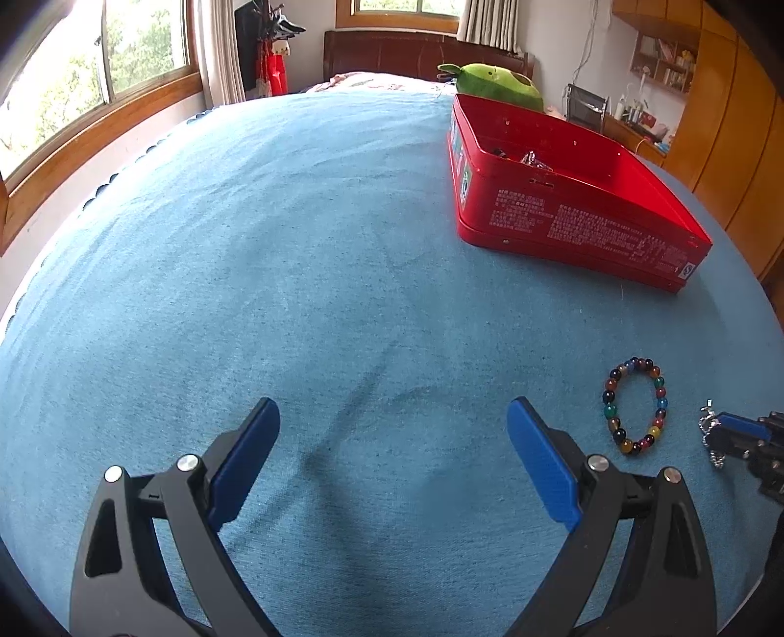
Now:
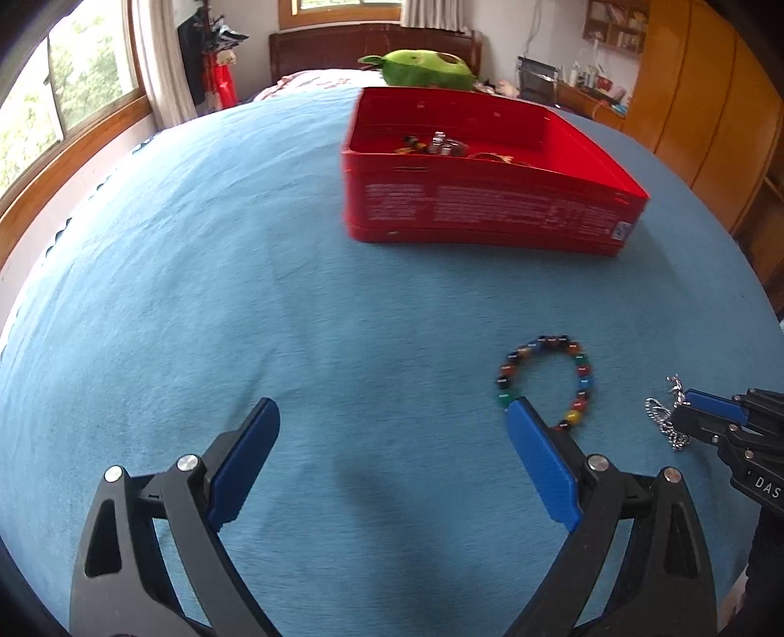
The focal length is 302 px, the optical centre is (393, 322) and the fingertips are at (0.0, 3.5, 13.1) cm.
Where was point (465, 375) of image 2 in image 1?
[577, 388]
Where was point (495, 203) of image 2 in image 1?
[599, 229]
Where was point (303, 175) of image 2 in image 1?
[397, 168]
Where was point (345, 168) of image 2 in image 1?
[477, 170]
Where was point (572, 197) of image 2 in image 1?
[657, 235]
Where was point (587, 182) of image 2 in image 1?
[669, 222]
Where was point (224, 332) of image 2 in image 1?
[330, 316]
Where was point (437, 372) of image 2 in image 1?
[556, 382]
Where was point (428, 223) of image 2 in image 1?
[540, 237]
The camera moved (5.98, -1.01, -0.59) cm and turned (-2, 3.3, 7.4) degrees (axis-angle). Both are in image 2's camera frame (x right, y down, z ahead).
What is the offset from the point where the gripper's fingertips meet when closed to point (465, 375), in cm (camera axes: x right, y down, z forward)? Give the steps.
Match in image 1: (577, 388)
Lens distortion: too large to triangulate
Depth: about 15.5 cm
Right of the camera = (x - centre x) * depth / focal length = (465 - 393) * 15.5 / 302 = 3.7 cm
Down from the camera = (y - centre y) * depth / focal length = (375 - 322) * 15.5 / 302 = 2.7 cm
Offset = (right, down, depth) - fingertips = (3.7, 2.7, 15.5) - (0.0, 3.5, 13.1) = (3.7, -0.8, 2.4) cm
Is that point where the fingertips would close? no
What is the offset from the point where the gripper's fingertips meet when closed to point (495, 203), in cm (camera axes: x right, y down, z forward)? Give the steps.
Match in image 1: (599, 229)
Lens distortion: too large to triangulate
Depth: about 18.4 cm
Right of the camera: about 6.9 cm
Down from the camera: about -8.1 cm
Offset = (right, down, depth) - fingertips = (6.9, -8.1, 18.4) - (0.0, 3.5, 13.1) = (6.9, -11.6, 5.3) cm
Is that point where the fingertips would close? no
